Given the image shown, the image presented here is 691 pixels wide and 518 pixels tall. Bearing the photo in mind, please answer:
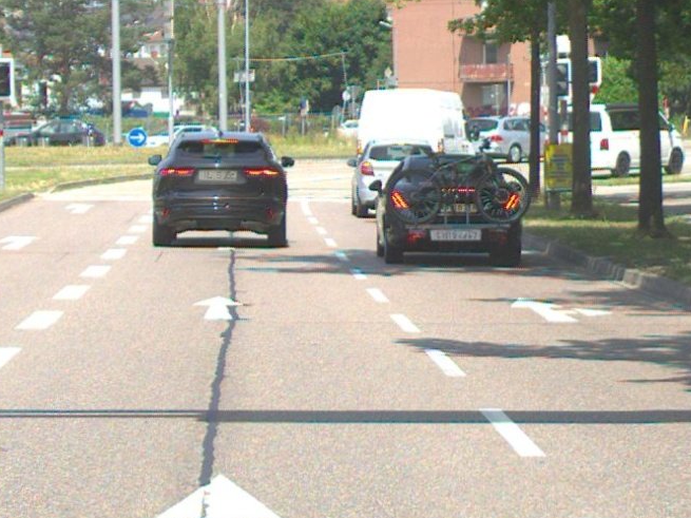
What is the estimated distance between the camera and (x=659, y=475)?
16.4 m

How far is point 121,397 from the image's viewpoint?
21.0 meters

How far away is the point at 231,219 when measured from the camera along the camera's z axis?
51.3 meters

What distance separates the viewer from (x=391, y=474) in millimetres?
16259

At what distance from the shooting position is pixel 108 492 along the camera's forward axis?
1539cm

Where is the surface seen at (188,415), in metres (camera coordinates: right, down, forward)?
(-0.85, 0.84, 19.58)

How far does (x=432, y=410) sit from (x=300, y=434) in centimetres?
165

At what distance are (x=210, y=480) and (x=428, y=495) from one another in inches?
46.3

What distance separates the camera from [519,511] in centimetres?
1480

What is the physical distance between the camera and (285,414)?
1967 centimetres

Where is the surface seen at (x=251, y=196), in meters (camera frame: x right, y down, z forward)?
(-1.32, -0.87, 50.51)

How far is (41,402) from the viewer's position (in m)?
20.3

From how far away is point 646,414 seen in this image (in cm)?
1983

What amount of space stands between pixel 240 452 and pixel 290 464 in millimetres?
766

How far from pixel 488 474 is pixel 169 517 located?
228cm

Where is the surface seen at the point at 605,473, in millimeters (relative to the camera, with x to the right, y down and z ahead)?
(1196, 977, 16648)
